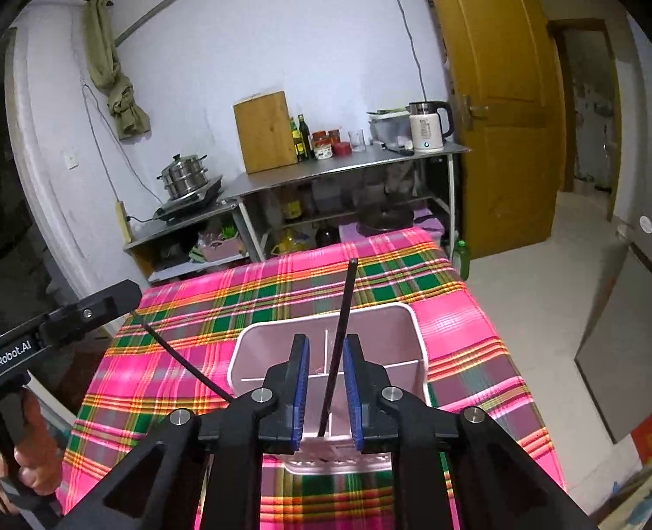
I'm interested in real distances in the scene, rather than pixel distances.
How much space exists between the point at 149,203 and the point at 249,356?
170.6 cm

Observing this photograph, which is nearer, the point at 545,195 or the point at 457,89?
the point at 457,89

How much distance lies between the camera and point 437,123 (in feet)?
3.298

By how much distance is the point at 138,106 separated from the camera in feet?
3.886

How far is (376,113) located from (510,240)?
1.149 m

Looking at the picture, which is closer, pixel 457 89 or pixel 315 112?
pixel 457 89

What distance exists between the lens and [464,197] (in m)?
1.298

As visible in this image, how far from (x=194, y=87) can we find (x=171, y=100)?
0.172m

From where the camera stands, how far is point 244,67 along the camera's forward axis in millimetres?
1187

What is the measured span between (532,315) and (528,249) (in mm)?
638

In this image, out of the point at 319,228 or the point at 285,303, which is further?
the point at 319,228

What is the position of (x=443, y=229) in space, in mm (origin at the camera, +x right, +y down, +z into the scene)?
(609, -186, 1295)

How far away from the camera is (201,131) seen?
1370 millimetres

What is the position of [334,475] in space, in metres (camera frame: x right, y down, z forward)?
(0.009, 0.214, 0.213)

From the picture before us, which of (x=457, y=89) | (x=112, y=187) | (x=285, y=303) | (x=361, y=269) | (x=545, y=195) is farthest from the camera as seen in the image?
(x=545, y=195)

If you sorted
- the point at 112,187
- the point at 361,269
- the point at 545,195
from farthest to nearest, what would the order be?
the point at 545,195, the point at 112,187, the point at 361,269

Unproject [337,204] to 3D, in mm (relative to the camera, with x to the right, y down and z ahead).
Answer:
(67, -347, 1532)

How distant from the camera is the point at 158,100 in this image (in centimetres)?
120.5

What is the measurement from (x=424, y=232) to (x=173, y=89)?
5.433ft

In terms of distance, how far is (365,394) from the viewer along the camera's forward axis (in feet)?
0.264

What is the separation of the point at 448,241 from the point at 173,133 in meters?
1.762

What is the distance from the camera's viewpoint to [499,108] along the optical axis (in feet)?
3.331

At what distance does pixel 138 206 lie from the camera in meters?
1.335
